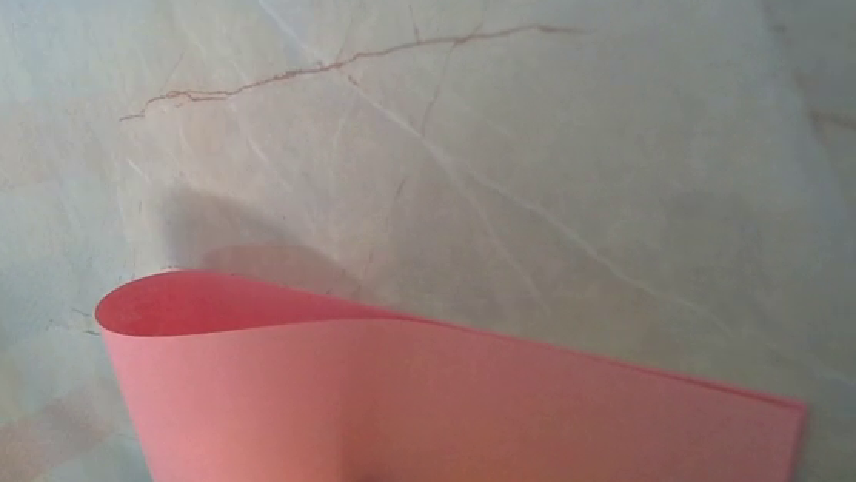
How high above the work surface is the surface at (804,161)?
Its height is 0 cm.
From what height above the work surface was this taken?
The camera is at 6 cm.
